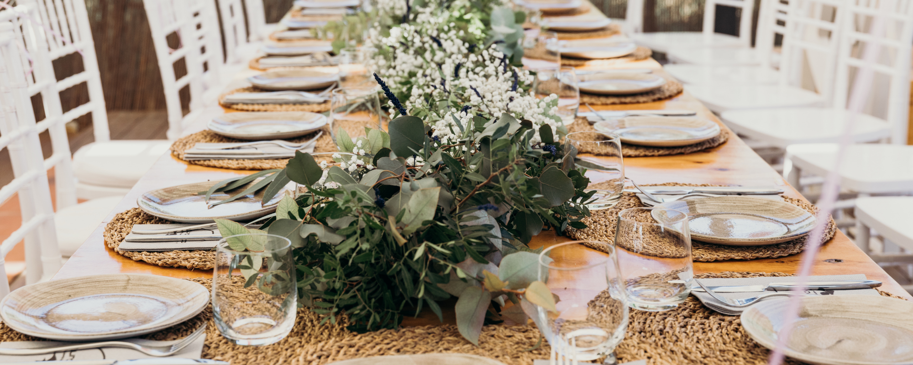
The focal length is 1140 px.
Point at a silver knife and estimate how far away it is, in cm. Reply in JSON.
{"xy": [791, 285], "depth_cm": 141.5}
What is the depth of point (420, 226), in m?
1.285
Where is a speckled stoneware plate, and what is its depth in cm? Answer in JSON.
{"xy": [741, 220], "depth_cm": 166.9}
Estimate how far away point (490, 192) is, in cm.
138.4
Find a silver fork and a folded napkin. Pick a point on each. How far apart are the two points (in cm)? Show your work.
Silver fork: pixel (741, 301), depth ≈ 139.1 cm
Folded napkin: pixel (768, 281), depth ≈ 143.7 cm
Offset in the image plane ≈ 4.9 cm
Depth offset = 143.7 - 139.1 = 4.6 cm
Straight-line distance = sqrt(offset in the image plane^2 + depth offset^2) = sqrt(4.9^2 + 4.6^2) = 6.7 cm
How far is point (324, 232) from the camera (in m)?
1.319
